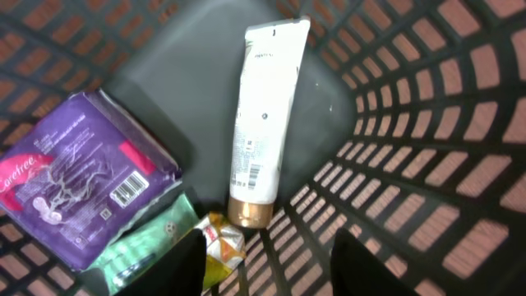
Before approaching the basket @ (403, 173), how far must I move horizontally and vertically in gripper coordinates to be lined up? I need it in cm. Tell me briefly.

Move 9.6 centimetres right and 2.3 centimetres down.

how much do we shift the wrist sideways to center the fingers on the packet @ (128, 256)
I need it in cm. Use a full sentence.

Relative to the jaws, the side-to-side position of the packet @ (128, 256) is 14.2 centimetres left.

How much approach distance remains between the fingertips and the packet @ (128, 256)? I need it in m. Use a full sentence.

Along where the gripper points, the separation between its tips and the packet @ (128, 256) is 0.129 metres.

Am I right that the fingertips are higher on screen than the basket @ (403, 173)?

No.

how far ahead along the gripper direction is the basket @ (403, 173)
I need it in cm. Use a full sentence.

Depth-wise, along the approach, the basket @ (403, 173) lies in front of the fingers by 8.6 centimetres.

